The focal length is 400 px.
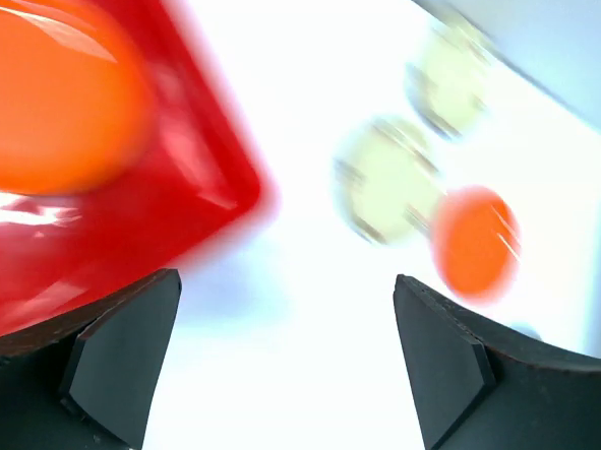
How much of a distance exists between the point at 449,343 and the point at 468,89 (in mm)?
515

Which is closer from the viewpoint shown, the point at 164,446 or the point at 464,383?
the point at 464,383

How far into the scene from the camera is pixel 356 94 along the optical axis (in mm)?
449

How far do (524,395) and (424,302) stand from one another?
0.049m

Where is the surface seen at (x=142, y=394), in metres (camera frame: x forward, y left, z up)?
(0.117, 0.047, -0.051)

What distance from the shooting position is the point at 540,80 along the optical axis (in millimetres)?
591

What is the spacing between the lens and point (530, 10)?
471mm

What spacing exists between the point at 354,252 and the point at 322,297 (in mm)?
62

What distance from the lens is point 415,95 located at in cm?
48.9

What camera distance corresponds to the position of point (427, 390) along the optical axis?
0.353 ft

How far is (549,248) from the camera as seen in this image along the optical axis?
2.038 ft

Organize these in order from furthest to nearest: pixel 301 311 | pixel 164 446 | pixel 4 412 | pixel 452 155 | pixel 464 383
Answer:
pixel 452 155 → pixel 301 311 → pixel 164 446 → pixel 464 383 → pixel 4 412

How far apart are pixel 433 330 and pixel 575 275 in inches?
27.44

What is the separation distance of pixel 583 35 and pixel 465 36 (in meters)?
0.136

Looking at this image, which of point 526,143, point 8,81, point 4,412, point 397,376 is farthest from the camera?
point 526,143

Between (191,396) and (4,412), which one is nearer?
(4,412)

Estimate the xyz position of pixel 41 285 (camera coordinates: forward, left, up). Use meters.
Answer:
(0.305, 0.201, -0.047)

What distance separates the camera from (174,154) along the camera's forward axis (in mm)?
350

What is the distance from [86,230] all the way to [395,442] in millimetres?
420

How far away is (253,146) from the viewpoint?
1.286 ft

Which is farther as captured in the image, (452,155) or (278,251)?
(452,155)

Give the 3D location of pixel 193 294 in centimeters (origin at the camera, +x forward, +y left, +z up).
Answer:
(36.5, 9.8, -6.4)

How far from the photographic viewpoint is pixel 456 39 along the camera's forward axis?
1.677 feet
